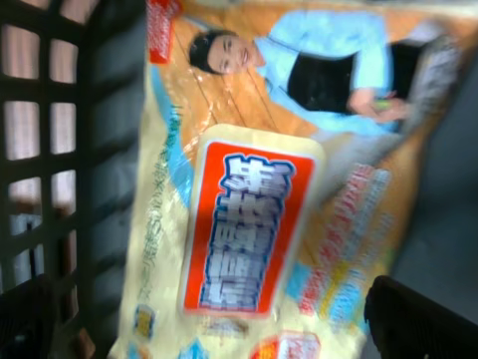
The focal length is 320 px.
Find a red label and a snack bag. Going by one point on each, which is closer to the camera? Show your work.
Red label: at (248, 210), depth ≈ 13.7 cm
Snack bag: at (328, 74), depth ≈ 11.6 cm
Comparison: 11.6 < 13.7
Answer: snack bag
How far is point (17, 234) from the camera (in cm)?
15.2
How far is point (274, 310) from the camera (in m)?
0.153
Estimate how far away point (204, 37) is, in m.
0.121
